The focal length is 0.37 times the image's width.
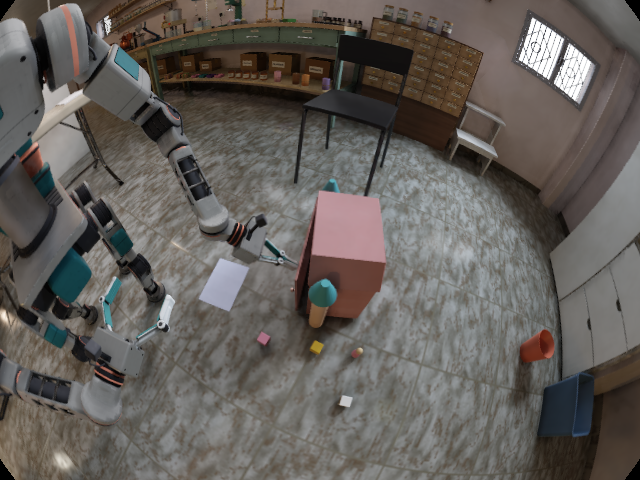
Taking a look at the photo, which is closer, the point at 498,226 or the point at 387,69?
the point at 387,69

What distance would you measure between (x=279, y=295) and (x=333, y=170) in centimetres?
87.1

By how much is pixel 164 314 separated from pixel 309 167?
1.238 meters

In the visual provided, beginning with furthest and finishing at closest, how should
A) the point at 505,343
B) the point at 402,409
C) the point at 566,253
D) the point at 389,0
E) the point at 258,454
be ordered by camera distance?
the point at 389,0, the point at 566,253, the point at 505,343, the point at 402,409, the point at 258,454

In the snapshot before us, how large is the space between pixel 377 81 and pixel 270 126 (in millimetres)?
967

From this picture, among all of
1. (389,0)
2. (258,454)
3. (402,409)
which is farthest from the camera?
(389,0)

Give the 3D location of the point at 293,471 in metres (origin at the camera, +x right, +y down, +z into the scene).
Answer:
(-0.087, 0.763, 0.496)

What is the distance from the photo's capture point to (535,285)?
101.7 cm

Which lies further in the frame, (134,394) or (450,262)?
(450,262)

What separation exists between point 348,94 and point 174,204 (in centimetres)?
115.3

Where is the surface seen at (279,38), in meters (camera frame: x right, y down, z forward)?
(-0.312, -1.551, 1.310)

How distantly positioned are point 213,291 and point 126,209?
884 millimetres

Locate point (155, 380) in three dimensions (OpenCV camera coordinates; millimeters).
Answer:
(-619, 529, 613)

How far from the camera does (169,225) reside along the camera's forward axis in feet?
3.443

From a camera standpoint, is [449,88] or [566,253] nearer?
[566,253]

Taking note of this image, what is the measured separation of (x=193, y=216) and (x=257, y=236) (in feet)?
2.321

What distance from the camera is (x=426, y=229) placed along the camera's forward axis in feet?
3.904

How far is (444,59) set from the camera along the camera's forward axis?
47.15 inches

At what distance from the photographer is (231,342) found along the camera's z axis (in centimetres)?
76.1

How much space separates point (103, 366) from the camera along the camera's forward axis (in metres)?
0.237

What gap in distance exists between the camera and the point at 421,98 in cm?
153.0

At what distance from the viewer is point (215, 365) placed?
699 millimetres

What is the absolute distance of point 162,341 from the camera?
2.334ft
